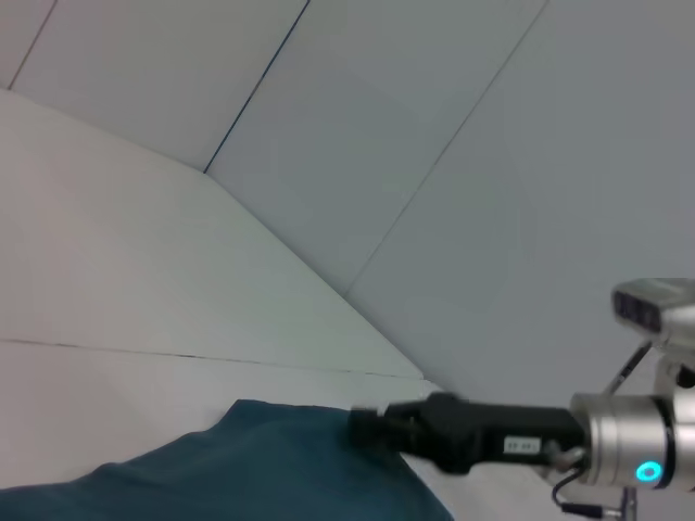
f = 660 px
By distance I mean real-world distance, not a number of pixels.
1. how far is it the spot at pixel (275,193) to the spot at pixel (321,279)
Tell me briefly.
roughly 0.188 metres
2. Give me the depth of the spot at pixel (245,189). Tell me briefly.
Estimated at 1.161 metres.
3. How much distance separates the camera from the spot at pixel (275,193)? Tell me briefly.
Close to 1.128 metres.
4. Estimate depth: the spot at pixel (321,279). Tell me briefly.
1.041 metres, roughly.
